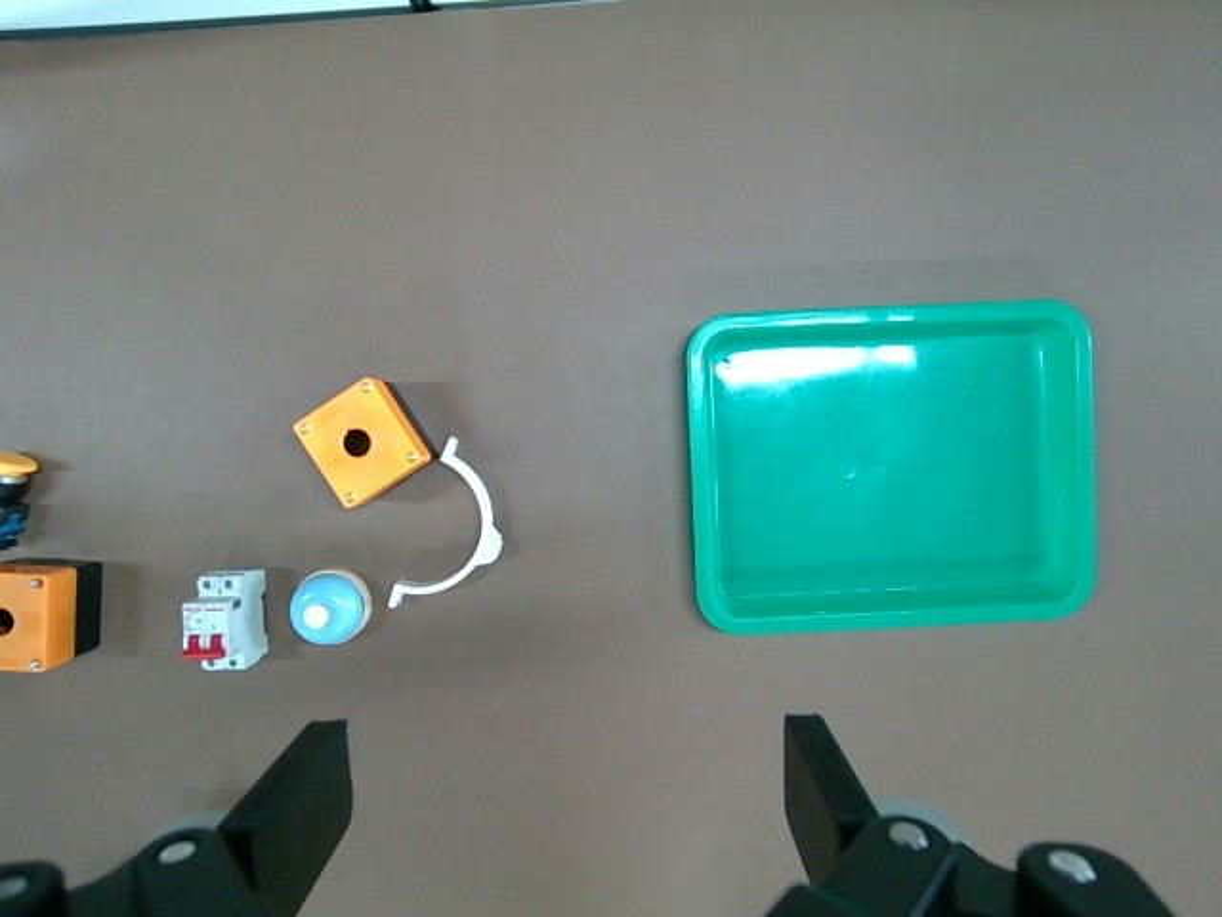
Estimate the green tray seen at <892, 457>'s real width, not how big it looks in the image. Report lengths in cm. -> 33.2 centimeters, roughly.
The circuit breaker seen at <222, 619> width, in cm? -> Best guess: 6.4 centimeters.
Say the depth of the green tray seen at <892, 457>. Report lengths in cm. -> Depth: 63.2 centimeters.
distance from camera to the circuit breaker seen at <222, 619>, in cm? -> I'd estimate 57.3 centimeters.
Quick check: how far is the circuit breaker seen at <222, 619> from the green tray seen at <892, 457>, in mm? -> They're about 562 millimeters apart.
